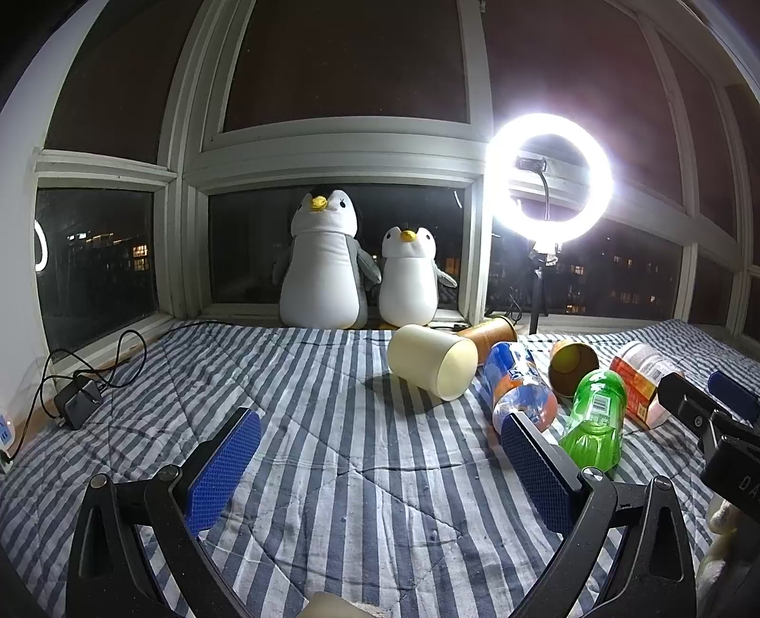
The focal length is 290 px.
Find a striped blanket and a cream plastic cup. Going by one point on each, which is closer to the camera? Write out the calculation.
Striped blanket: at (375, 492), depth ≈ 19.9 cm
Cream plastic cup: at (436, 361), depth ≈ 30.9 cm
Comparison: 19.9 < 30.9
Closer: striped blanket
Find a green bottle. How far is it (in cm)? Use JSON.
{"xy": [592, 436], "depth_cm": 18.3}
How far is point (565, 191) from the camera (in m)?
0.520
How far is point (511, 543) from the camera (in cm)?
14.2
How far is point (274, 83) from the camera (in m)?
0.500
